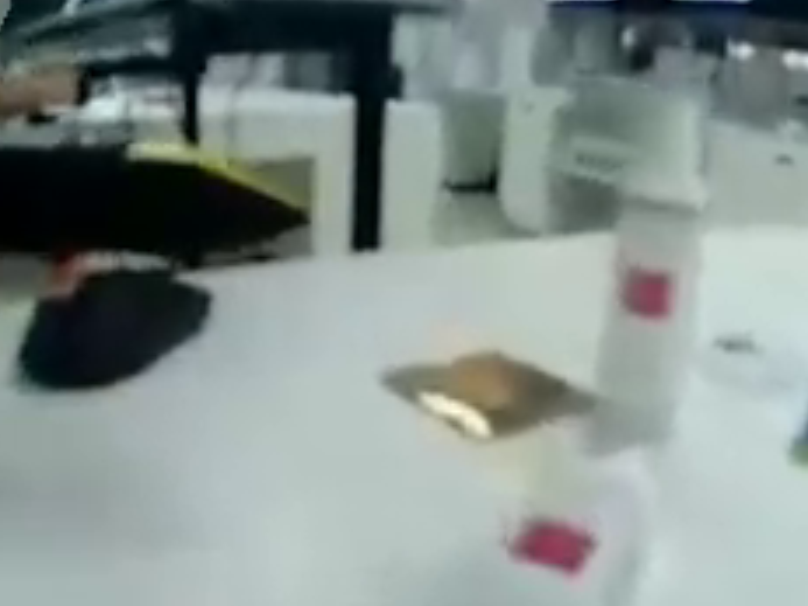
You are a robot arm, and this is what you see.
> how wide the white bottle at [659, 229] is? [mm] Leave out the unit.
28
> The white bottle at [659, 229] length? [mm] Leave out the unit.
122
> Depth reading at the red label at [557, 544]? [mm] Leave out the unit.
144
